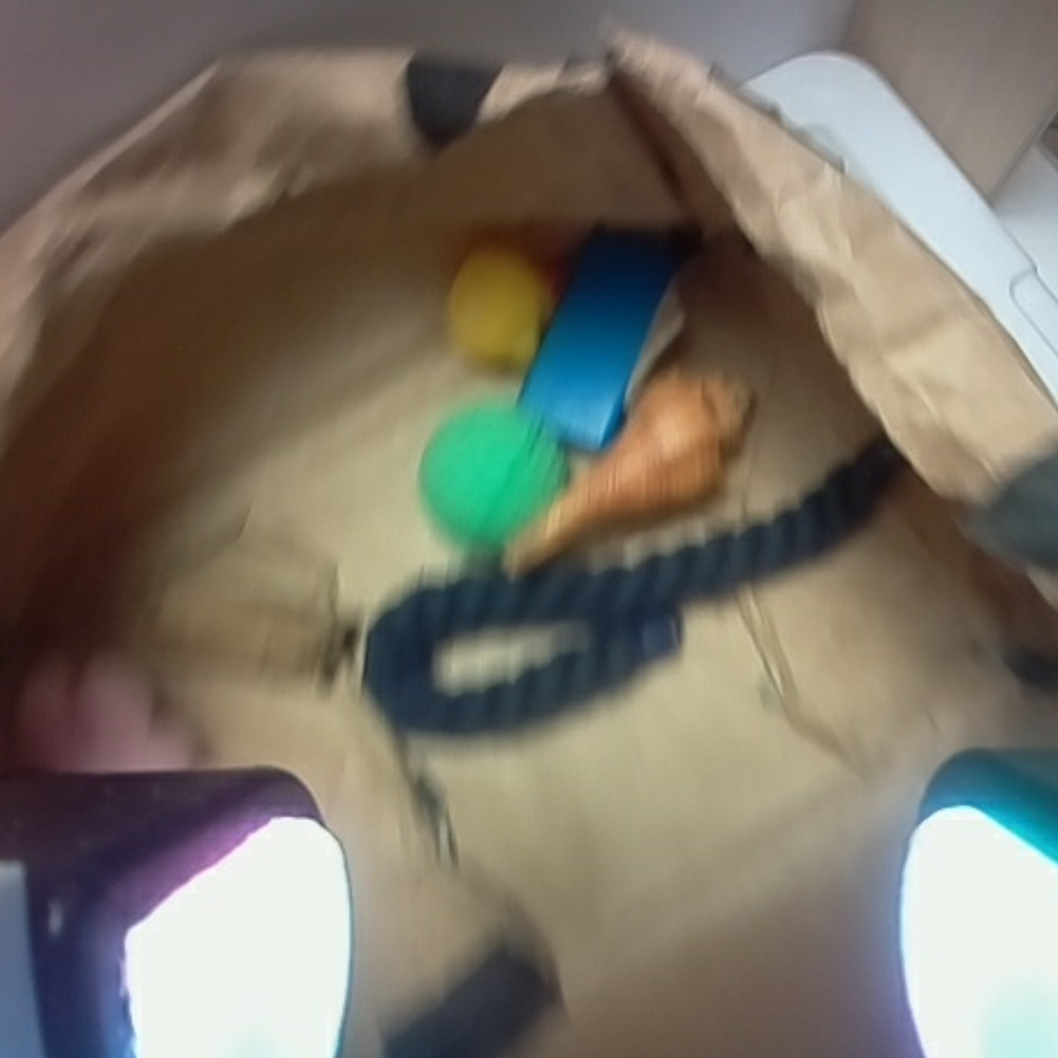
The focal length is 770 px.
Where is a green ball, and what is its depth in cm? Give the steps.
Pixel: (494, 471)
Opposite edges: (436, 524), (536, 424)
Size in the image = sqrt((536 - 436)**2 + (524 - 424)**2) = 141 px
Physical size ~ 3.7 cm
Depth = focal length * physical size / size in the image = 770 * 3.7 / 141 = 20.2 cm
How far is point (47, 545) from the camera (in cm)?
20.3
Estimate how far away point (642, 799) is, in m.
0.211
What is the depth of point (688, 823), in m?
0.209
